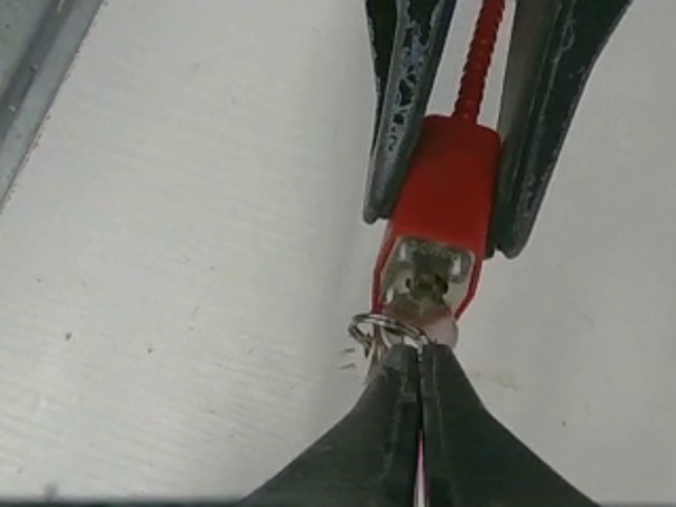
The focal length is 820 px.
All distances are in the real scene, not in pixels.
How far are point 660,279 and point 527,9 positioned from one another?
206mm

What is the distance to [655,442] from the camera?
31.6cm

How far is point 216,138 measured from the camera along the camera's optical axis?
0.33 meters

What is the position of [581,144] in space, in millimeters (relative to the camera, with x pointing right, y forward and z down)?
(105, 345, -47)

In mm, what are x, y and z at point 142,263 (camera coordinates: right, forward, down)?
(-72, 318, 4)

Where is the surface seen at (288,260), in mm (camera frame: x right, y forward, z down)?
(-18, 322, 3)

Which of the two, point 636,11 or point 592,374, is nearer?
point 592,374

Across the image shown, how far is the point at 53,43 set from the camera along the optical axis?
33.9 cm

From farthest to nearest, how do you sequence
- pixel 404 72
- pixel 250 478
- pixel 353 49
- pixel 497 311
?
pixel 353 49, pixel 497 311, pixel 250 478, pixel 404 72

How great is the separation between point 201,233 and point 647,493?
20.1cm

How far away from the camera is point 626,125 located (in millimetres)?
349

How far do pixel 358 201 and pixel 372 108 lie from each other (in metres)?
0.04

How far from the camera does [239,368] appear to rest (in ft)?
1.02

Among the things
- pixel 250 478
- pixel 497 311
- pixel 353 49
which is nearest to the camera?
pixel 250 478

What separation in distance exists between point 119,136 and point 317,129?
3.02 inches

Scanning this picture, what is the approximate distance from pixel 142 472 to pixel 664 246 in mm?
226

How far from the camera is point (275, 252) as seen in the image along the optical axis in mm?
323

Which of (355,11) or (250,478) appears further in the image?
(355,11)

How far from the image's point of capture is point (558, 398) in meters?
0.32

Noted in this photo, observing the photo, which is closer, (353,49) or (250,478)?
(250,478)

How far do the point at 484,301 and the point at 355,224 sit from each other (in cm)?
6.0

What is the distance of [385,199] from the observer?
0.16 m

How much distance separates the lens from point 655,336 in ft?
1.07
